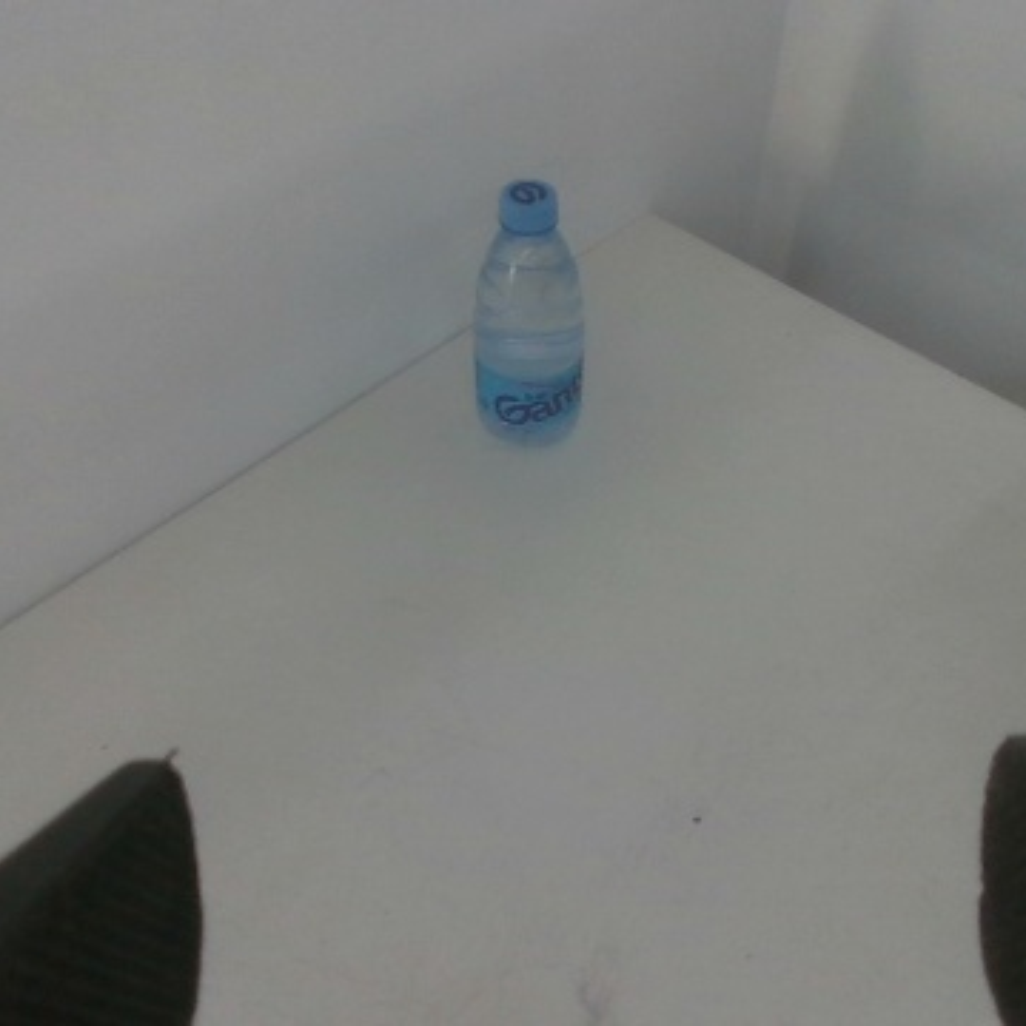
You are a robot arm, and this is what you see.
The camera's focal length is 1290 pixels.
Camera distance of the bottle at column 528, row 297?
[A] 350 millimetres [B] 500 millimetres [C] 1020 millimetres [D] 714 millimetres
D

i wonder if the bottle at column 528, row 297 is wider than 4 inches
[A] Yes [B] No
B

